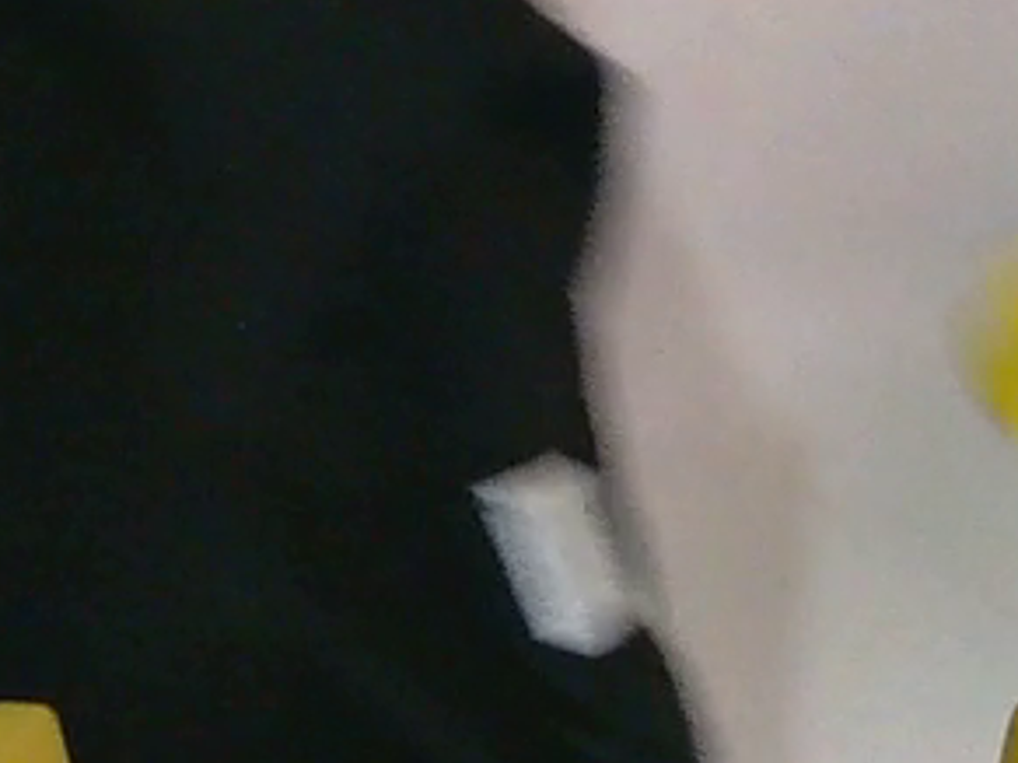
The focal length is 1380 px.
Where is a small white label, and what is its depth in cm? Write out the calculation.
Pixel: (557, 554)
Edges: (526, 463), (601, 651)
Size in the image = sqrt((601 - 526)**2 + (651 - 463)**2) = 202 px
Real size ~ 3.2 cm
Depth = focal length * real size / size in the image = 1380 * 3.2 / 202 = 21.9 cm
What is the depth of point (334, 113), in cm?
22.4
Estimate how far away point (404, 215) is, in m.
0.226
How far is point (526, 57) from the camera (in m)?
0.244
